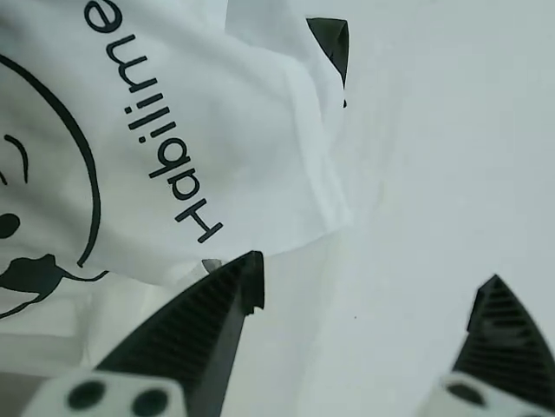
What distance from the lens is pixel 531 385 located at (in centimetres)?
7.7

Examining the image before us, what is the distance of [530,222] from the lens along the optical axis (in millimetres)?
257

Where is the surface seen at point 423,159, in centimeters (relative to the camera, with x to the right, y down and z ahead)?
(8.7, -3.1, 24.6)

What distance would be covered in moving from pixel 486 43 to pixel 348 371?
22.4 centimetres

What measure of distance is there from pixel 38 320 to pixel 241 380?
0.119 meters

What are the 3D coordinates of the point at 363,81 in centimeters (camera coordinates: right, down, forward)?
(4.8, -7.8, 23.9)

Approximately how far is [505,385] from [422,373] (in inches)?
7.53

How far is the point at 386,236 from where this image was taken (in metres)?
0.244

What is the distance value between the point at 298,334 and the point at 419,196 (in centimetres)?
11.4

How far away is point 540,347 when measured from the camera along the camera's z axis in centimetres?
8.7

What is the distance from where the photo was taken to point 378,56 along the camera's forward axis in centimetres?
24.0

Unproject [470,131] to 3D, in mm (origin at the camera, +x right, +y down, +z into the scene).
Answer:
(118, -49, 250)

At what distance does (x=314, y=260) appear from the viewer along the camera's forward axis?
238 millimetres

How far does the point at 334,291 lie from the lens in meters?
0.241

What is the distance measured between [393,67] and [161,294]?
0.639ft

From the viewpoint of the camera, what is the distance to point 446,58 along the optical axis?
24.6 centimetres

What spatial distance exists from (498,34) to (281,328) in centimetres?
23.1

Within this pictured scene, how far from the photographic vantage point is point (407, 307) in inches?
9.74
